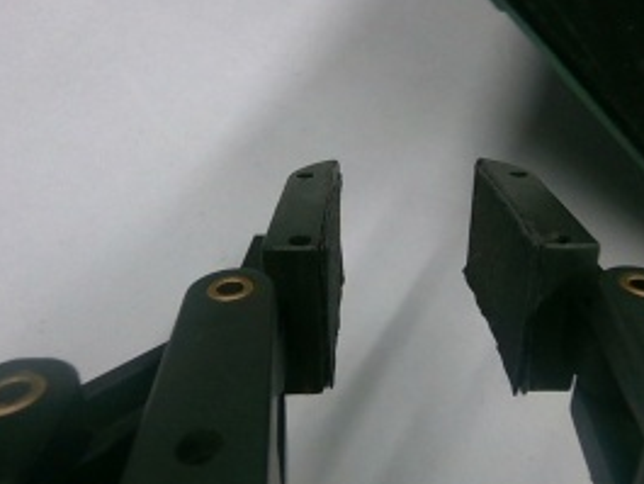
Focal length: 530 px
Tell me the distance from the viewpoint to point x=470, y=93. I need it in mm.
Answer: 182 mm.
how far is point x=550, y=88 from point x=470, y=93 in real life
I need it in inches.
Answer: 1.2 in.
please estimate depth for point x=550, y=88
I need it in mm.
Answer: 184 mm.
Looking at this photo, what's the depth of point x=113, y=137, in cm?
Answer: 16.6 cm.
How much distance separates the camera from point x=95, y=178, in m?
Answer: 0.159 m.
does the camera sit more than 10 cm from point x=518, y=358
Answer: No.
